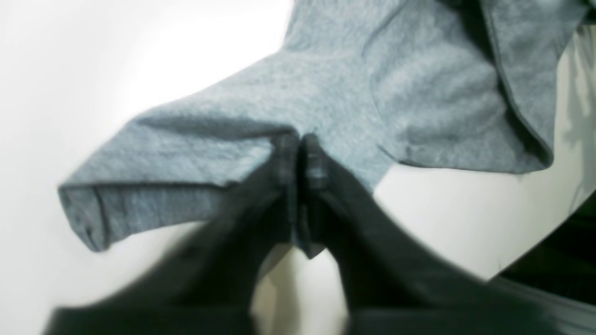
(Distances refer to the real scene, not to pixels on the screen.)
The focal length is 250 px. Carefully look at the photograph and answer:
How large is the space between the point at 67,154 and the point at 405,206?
0.739ft

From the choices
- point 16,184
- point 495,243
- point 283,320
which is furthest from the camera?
point 495,243

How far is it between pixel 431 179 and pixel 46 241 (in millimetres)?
259

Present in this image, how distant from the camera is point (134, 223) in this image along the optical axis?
13.4cm

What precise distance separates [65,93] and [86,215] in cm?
6.6

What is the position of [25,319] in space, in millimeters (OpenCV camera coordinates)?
(-138, 74, 121)

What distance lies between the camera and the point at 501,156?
23.9cm

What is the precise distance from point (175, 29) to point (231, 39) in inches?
1.27

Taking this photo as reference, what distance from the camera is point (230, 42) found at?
0.532 feet

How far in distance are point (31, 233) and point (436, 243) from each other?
273mm

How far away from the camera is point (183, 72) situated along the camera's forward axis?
15.2cm

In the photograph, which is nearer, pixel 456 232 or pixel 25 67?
pixel 25 67

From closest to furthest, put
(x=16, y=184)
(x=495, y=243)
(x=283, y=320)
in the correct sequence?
(x=16, y=184) → (x=283, y=320) → (x=495, y=243)

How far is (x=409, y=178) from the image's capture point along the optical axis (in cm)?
20.8

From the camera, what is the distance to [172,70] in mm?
150

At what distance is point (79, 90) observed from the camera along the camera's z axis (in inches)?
5.27

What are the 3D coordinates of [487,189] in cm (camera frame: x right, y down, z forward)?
(17.8, 1.9, 24.3)

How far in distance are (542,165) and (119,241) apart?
359 millimetres

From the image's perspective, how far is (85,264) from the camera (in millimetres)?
131

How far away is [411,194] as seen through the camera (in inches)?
8.30

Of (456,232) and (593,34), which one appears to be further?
(593,34)

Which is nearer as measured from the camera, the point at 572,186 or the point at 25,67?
the point at 25,67

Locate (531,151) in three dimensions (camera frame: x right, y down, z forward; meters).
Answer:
(0.227, -0.018, 0.249)
